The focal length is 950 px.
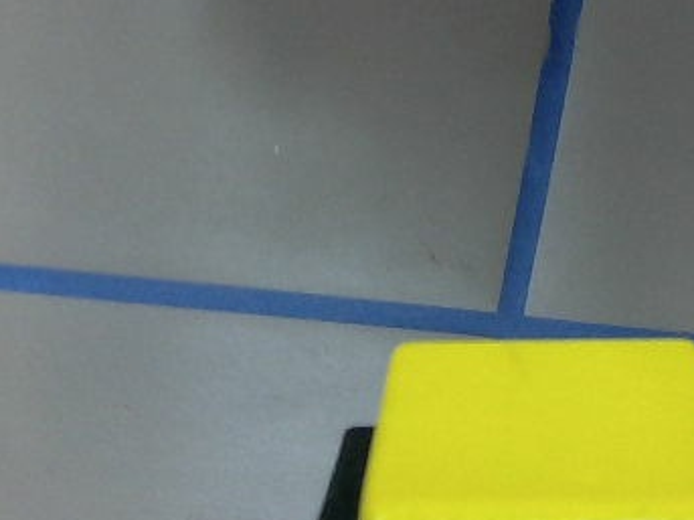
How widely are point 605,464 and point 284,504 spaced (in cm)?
28.1

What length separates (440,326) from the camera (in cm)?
35.1

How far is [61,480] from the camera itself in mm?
380

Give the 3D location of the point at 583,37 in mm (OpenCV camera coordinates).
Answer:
(80, -75, 309)

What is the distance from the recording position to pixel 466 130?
32.2 centimetres

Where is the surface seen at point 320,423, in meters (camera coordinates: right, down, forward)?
(-0.009, 0.062, 0.369)

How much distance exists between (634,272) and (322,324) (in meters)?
0.116

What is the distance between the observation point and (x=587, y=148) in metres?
0.324

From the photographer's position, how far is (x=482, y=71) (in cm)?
31.4

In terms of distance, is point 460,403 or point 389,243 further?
point 389,243

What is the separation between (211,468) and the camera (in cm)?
37.8

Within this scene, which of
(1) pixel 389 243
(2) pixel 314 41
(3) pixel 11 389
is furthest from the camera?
(3) pixel 11 389

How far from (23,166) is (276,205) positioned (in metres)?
0.084

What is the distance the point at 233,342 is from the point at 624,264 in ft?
0.477

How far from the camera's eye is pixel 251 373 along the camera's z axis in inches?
14.19

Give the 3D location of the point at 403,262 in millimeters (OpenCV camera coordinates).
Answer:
(20, 1, 342)

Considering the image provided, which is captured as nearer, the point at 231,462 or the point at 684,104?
the point at 684,104

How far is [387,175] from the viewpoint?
329mm

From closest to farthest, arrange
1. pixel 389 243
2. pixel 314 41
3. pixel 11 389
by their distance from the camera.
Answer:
pixel 314 41 → pixel 389 243 → pixel 11 389

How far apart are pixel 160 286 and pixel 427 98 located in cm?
11.5

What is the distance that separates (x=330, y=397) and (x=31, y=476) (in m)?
0.115

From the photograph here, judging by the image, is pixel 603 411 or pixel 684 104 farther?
pixel 684 104

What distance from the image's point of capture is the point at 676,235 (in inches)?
13.21
